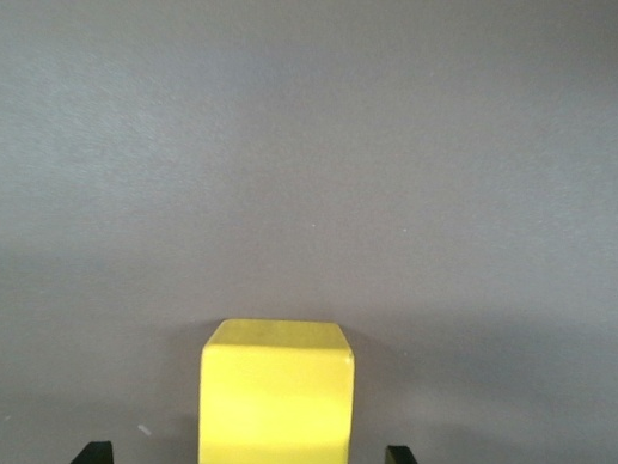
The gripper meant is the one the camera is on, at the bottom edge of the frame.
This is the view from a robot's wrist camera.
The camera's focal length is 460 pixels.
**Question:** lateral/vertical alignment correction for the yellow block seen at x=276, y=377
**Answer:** Right by 0.008 m, up by 0.033 m.

